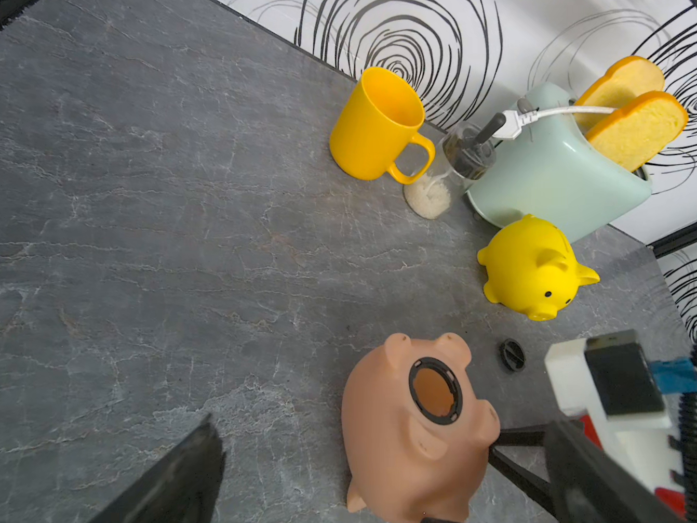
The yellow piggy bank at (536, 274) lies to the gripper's right.
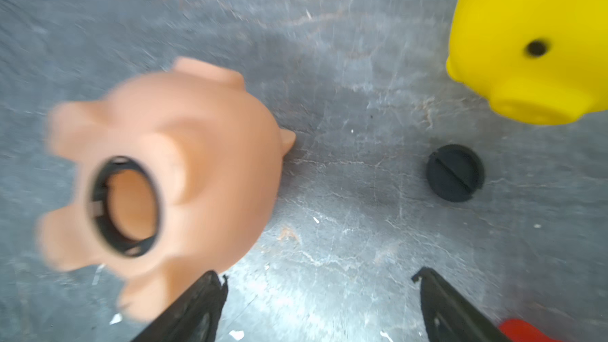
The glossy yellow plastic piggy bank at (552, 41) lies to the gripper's right.
